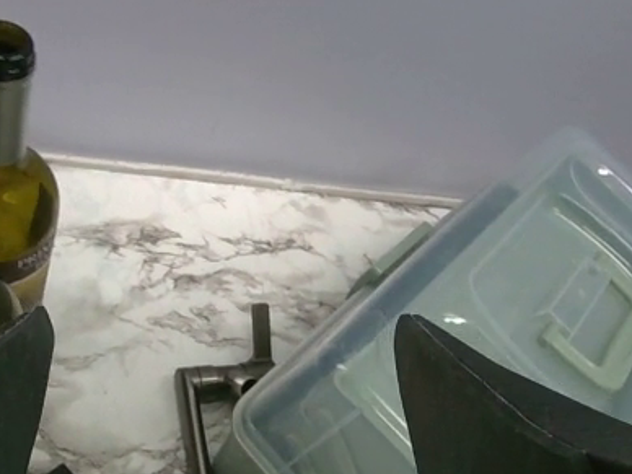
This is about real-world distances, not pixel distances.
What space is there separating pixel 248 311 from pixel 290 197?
0.162m

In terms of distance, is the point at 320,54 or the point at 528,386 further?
the point at 320,54

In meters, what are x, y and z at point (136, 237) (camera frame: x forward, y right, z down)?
(0.587, -0.169, 0.000)

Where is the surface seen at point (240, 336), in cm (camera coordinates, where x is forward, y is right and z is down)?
(57.4, -6.9, 9.0)

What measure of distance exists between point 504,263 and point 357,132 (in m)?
0.287

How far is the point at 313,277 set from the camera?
65.1 centimetres

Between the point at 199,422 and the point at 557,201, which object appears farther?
the point at 557,201

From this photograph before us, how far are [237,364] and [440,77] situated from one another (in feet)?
1.142

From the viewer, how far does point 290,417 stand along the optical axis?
388mm

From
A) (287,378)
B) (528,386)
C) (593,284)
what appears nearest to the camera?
(528,386)

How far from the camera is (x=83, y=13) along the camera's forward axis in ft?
1.627

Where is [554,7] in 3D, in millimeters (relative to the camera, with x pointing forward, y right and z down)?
(620, 221, -214)

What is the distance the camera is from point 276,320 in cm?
60.1

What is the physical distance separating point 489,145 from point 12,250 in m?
0.578

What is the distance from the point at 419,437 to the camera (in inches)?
5.20

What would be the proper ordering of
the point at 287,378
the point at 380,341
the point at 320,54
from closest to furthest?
the point at 380,341
the point at 287,378
the point at 320,54

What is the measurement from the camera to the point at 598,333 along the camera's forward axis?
0.447 m

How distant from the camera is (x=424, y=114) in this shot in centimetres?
69.7

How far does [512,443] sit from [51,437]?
0.444m

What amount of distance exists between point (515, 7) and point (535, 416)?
58.8 cm

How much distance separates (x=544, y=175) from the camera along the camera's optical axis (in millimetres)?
538

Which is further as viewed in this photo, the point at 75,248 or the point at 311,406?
the point at 75,248

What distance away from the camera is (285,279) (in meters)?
0.636
